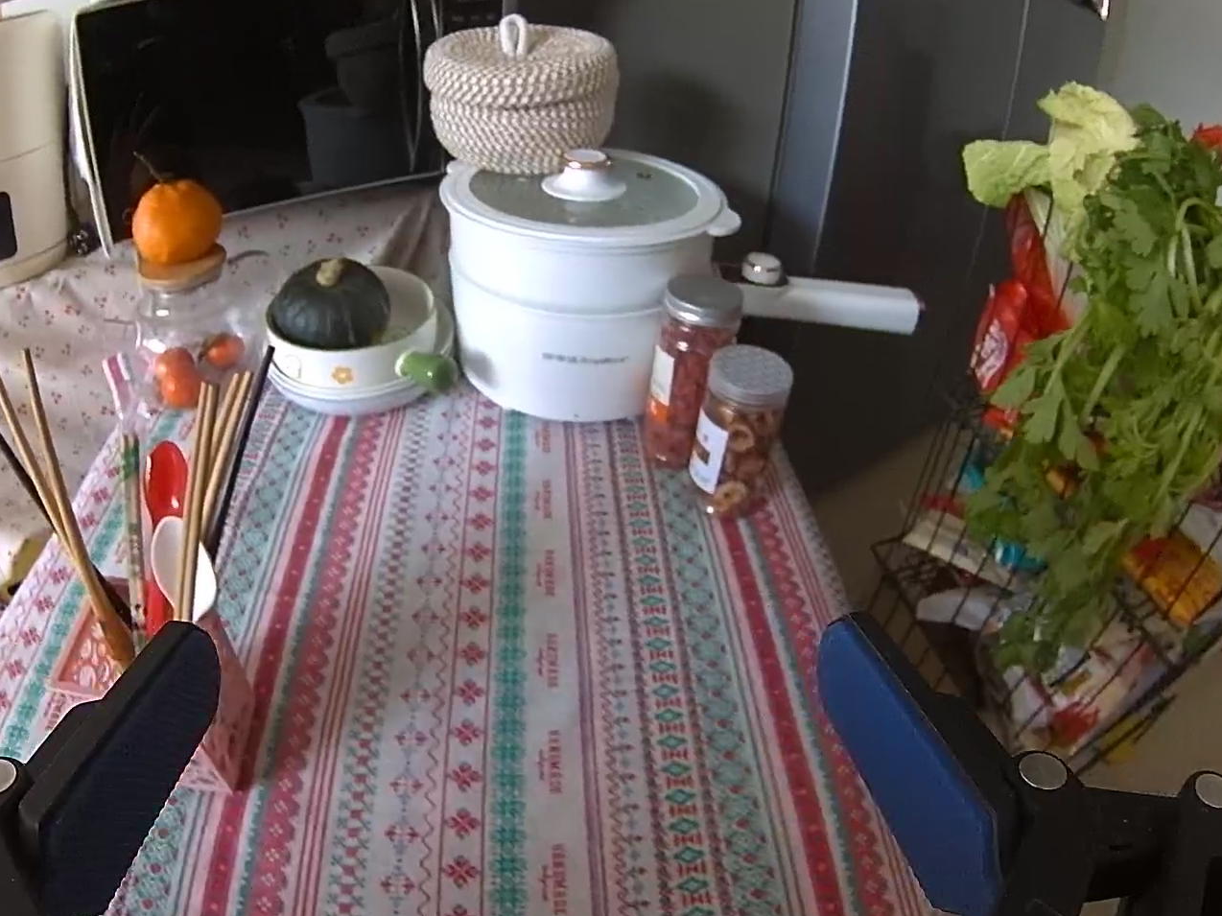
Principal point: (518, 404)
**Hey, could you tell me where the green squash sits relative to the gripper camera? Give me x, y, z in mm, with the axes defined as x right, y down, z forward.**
(-159, -84, 565)

